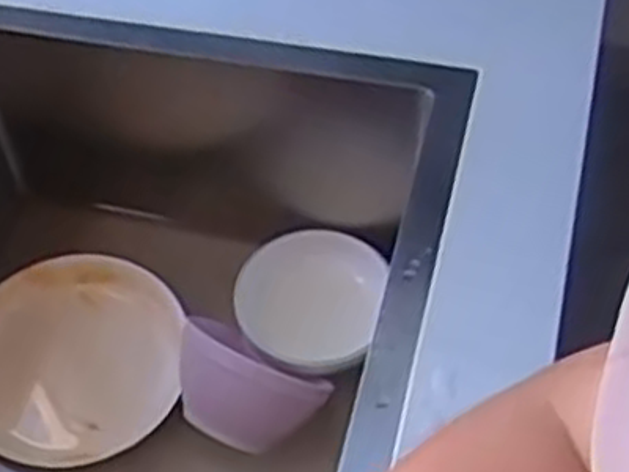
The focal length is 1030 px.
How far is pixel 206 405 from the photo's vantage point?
0.708 m

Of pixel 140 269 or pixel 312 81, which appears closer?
pixel 312 81

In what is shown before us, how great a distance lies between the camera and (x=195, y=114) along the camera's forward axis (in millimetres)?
771

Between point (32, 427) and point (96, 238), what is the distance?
20.7 cm

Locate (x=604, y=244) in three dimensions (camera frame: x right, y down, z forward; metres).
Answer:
(0.231, 0.007, 0.848)

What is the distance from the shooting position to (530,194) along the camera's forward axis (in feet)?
4.831

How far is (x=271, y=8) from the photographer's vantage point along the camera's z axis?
3.682ft

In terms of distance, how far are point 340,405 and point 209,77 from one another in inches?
9.99

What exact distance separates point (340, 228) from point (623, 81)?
0.236 m

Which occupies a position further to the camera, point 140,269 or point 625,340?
point 140,269

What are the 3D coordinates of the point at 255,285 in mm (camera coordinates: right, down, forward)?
(-45, 38, 777)

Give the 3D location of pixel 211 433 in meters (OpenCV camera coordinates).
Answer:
(-0.073, 0.140, 0.719)

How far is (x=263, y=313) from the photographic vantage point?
0.759 m

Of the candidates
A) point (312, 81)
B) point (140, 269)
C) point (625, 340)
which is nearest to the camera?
point (625, 340)

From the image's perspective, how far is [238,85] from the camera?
729 millimetres

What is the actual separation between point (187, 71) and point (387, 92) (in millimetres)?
143

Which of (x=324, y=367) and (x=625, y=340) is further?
(x=324, y=367)

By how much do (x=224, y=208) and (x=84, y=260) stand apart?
0.403ft

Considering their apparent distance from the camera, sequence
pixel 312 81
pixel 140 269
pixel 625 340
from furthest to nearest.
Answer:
pixel 140 269 > pixel 312 81 > pixel 625 340

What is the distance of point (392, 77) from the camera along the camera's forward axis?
701 millimetres

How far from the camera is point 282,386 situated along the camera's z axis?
69.7 cm

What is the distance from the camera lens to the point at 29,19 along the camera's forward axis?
750 millimetres

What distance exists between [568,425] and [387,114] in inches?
16.23
